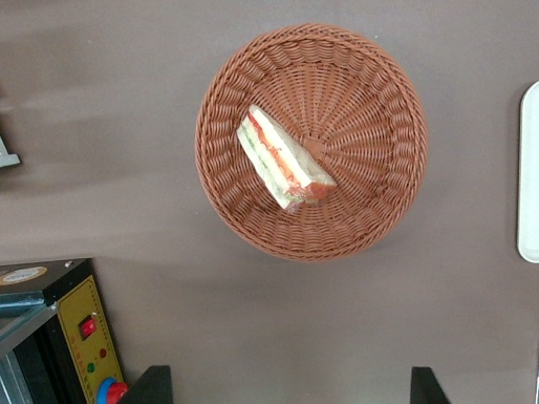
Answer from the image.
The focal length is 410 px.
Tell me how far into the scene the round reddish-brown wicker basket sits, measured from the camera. about 0.544 meters
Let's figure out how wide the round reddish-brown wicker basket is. about 0.290 meters
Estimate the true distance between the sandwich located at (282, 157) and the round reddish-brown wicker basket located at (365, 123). about 0.140 meters
